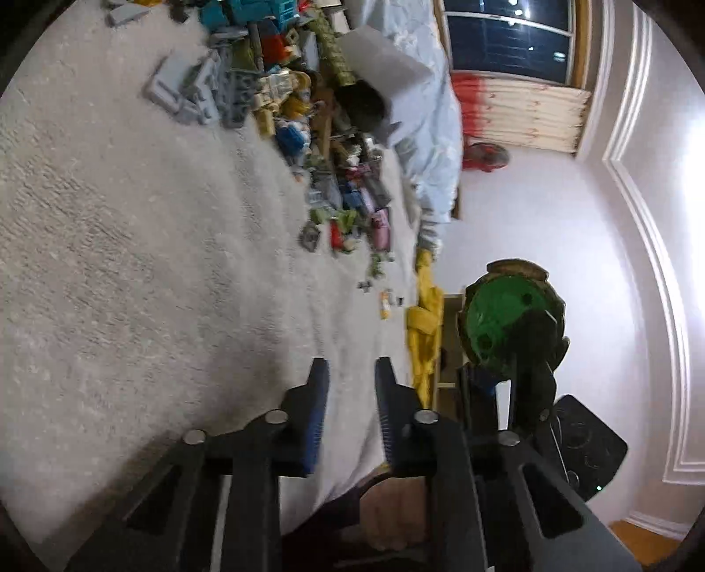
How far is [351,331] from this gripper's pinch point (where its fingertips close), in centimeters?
12.4

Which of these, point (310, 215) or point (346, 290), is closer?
point (310, 215)

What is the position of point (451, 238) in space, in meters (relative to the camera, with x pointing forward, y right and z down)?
(2.121, 0.828, -0.477)

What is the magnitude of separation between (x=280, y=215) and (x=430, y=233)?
861mm

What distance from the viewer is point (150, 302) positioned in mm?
65

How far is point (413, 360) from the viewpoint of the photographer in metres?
0.655

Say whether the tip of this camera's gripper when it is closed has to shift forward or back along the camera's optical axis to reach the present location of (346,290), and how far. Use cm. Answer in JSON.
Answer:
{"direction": "forward", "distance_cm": 10.9}

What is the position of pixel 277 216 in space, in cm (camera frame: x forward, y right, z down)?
(13.3, -3.9, -4.1)

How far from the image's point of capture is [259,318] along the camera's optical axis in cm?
12.1

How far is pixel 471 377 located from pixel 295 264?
0.128 m

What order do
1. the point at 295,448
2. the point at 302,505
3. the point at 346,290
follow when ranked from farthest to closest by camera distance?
the point at 346,290
the point at 302,505
the point at 295,448

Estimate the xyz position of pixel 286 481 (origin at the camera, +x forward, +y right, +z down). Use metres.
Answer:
(0.133, -0.040, 0.113)

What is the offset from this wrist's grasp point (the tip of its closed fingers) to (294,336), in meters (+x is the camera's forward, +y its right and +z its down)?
(0.023, -0.033, -0.011)

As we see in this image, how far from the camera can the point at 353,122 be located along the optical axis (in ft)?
0.611

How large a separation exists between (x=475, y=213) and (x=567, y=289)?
3.451 ft

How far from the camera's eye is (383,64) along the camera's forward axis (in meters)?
0.126

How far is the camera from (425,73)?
13.7 centimetres

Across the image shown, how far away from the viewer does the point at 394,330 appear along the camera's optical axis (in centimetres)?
48.3

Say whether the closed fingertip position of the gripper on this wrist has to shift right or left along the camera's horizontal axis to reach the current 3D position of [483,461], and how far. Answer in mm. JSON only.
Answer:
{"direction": "right", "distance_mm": 40}

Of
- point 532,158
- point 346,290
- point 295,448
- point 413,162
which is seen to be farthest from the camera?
point 532,158

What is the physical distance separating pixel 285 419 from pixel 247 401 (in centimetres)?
4.3

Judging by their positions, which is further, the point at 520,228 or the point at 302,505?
the point at 520,228

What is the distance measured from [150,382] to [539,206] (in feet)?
9.223

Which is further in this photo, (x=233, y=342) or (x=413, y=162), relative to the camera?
(x=413, y=162)

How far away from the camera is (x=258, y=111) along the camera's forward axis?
0.101 metres

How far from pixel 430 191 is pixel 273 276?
2.306 ft

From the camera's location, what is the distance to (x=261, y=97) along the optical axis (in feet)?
0.321
